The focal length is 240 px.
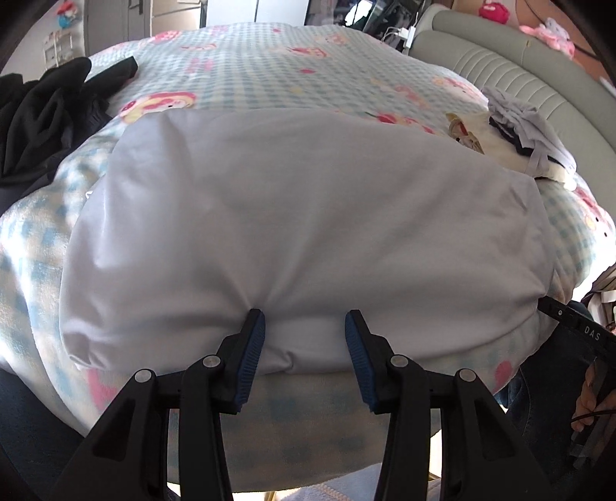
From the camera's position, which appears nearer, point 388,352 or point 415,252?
point 388,352

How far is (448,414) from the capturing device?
2.06 inches

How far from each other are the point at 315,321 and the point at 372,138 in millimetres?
128

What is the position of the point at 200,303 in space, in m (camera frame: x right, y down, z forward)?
(-0.047, 0.022, 0.102)

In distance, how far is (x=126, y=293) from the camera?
3.82 inches

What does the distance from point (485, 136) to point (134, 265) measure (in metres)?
0.465

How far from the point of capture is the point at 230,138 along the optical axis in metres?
0.140

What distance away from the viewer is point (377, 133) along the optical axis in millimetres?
150

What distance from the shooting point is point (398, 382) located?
6.4cm

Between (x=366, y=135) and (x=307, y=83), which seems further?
(x=307, y=83)

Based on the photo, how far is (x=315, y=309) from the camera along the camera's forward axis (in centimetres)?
11.3

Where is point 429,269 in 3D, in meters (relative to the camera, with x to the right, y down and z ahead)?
(0.071, 0.007, 0.120)

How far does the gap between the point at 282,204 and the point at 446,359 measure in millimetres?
129

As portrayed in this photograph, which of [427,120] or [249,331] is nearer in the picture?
[249,331]

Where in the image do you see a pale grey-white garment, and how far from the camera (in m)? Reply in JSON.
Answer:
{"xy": [300, 231], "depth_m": 0.122}

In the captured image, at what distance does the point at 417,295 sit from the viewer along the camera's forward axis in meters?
0.118

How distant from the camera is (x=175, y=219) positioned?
0.112 m

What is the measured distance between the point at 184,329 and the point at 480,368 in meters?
0.172

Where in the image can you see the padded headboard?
(531,73)
